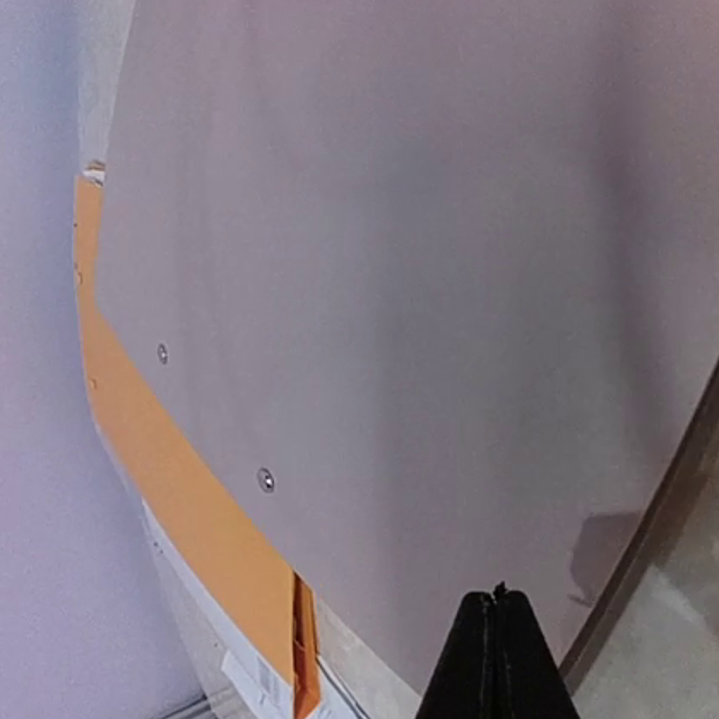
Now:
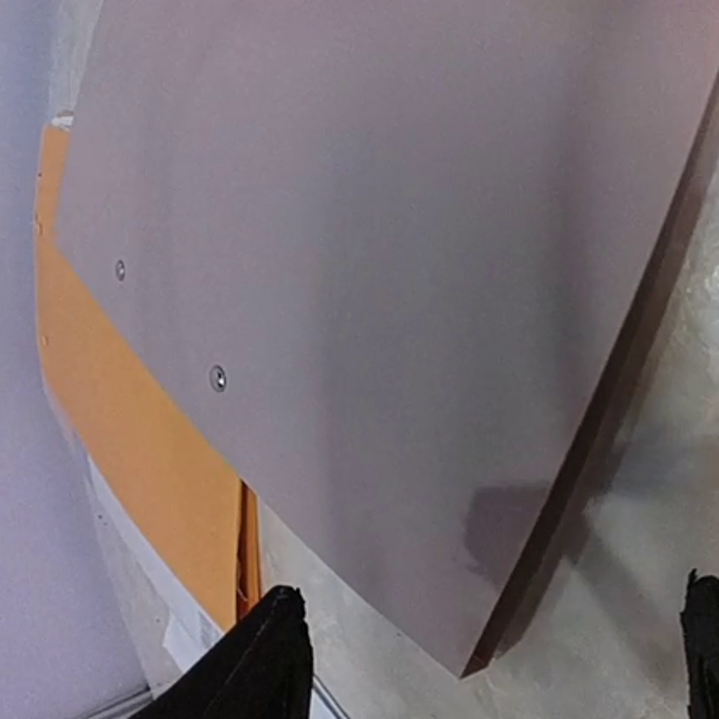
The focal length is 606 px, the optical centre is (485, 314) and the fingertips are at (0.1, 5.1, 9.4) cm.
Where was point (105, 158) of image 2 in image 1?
[136, 236]
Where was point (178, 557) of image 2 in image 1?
[232, 603]
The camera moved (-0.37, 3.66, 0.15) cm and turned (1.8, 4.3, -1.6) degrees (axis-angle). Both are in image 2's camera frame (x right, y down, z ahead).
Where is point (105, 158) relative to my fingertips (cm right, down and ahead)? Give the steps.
In image 1: (136, 236)
Lens distortion: too large to triangulate
Estimated depth ≈ 22.9 cm
Right of the camera ≈ -17.1 cm
Down from the camera ≈ -7.0 cm
Offset = (right, down, depth) - fingertips = (-17.1, -7.0, 22.9) - (0.1, 5.1, 9.4) = (-17.2, -12.1, 13.5) cm
Would the fingertips close on that exact spot? no
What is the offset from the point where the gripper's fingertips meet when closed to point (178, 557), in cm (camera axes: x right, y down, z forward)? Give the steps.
In image 1: (232, 603)
Lens distortion: too large to triangulate
Estimated depth ≈ 25.1 cm
Right of the camera ≈ -14.9 cm
Down from the camera ≈ 11.7 cm
Offset = (right, down, depth) - fingertips = (-14.9, 11.7, 25.1) - (0.1, 5.1, 9.4) = (-15.0, 6.6, 15.7) cm
Would the fingertips close on that exact spot? no
